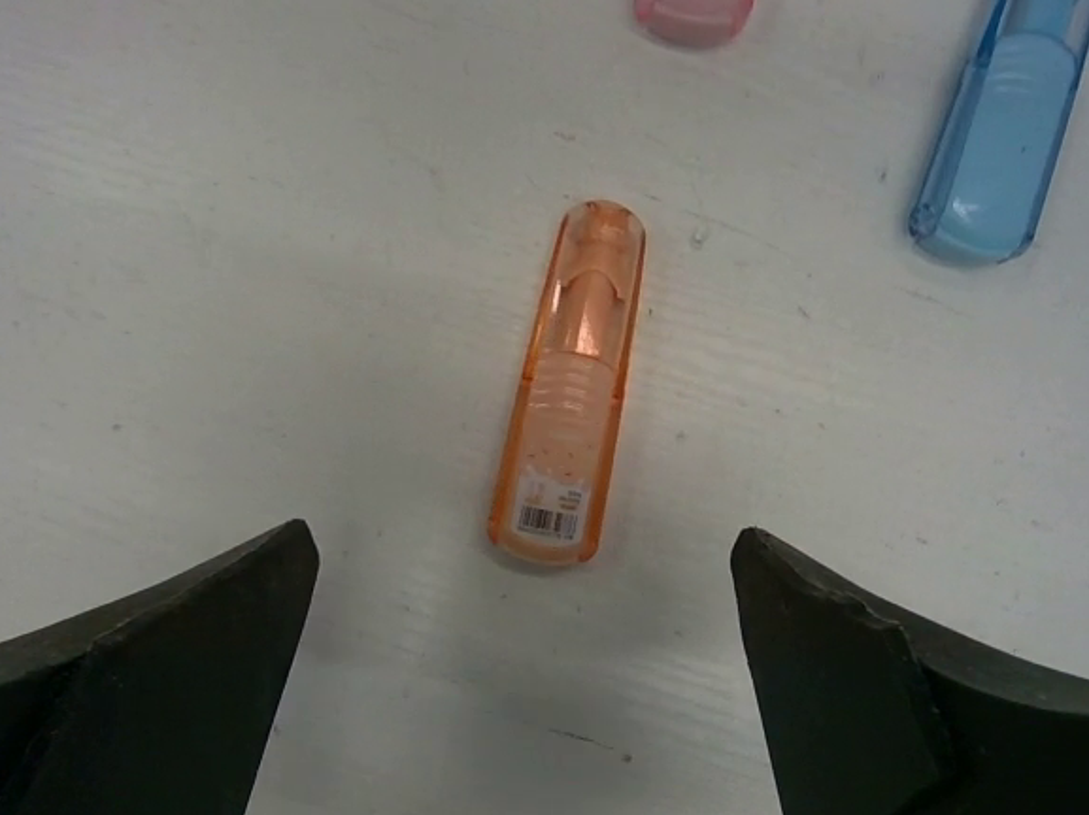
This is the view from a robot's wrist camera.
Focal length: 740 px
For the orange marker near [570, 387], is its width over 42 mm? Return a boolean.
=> False
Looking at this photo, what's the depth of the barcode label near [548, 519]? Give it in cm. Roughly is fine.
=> 17 cm.
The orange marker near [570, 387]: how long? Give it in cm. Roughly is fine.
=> 8 cm.
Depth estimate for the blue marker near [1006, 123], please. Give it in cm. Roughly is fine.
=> 16 cm.
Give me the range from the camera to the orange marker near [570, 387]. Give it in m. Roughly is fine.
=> 0.17 m.
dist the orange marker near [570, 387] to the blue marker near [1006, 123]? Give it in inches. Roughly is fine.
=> 5 in.
